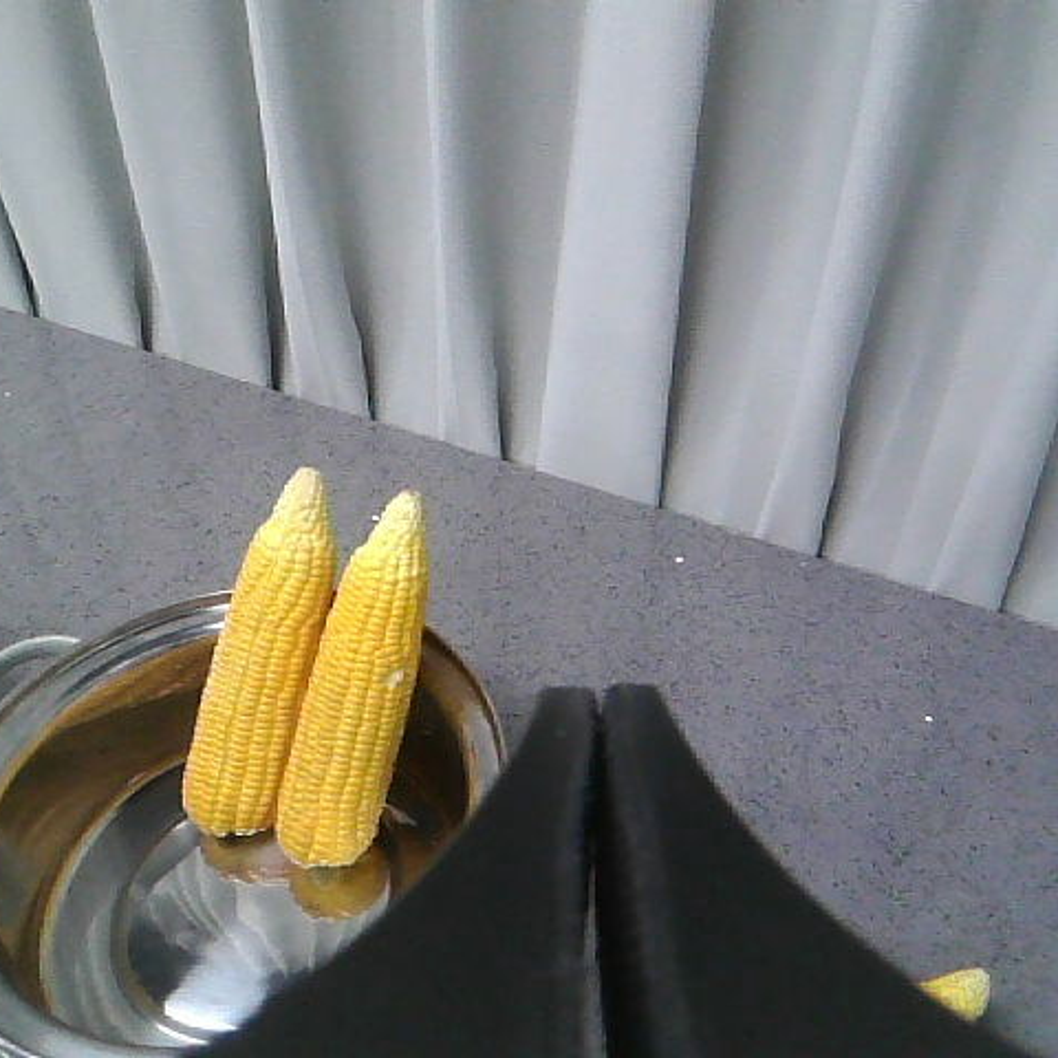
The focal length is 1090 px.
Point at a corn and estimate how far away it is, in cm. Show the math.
Position in the image: (265, 649)
Endpoints: (217, 833), (312, 470)
Span in the image = √((312 - 217)² + (833 - 470)²) = 375 px
Real span ≈ 17.4 cm
Distance from the camera = focal length × real span / span in the image = 1090 × 17.4 / 375 = 50.6 cm
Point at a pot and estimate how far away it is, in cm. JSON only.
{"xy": [89, 926], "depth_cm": 46.7}
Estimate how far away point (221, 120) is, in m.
0.78
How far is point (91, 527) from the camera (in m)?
0.77
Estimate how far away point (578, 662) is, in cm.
70.5
